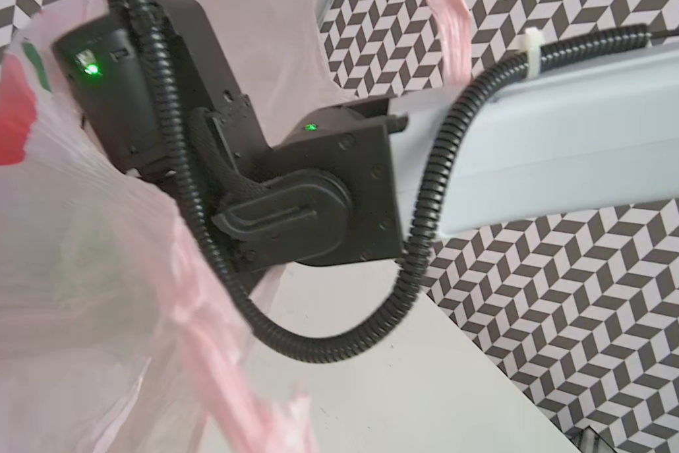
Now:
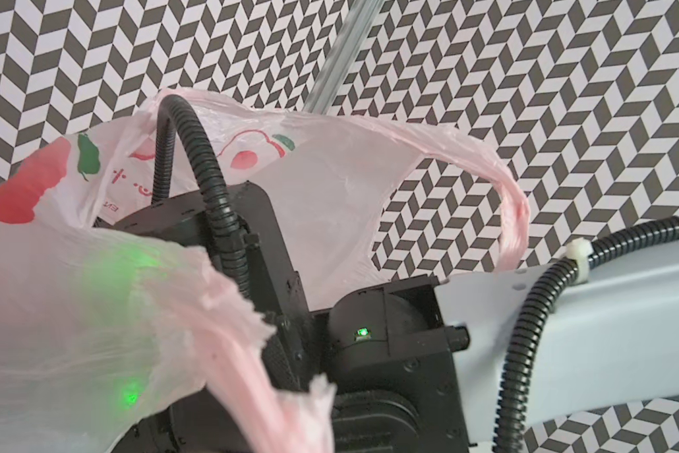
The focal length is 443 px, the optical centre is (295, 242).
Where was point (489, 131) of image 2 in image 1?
[495, 32]
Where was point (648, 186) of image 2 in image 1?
hidden
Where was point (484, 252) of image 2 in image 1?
hidden
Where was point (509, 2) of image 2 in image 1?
out of view
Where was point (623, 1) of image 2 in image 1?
out of view
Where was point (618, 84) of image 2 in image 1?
out of view
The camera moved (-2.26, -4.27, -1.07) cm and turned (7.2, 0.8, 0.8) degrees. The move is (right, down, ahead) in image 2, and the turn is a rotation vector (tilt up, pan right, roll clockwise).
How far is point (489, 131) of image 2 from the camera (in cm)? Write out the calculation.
Same point in image 1: (495, 32)
Lens distortion: small, but non-square pixels can throw off triangulation
Depth by eye ≈ 65.9 cm
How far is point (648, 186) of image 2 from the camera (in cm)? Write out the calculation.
Same point in image 1: hidden, so can't triangulate
Depth by eye ≈ 56.4 cm
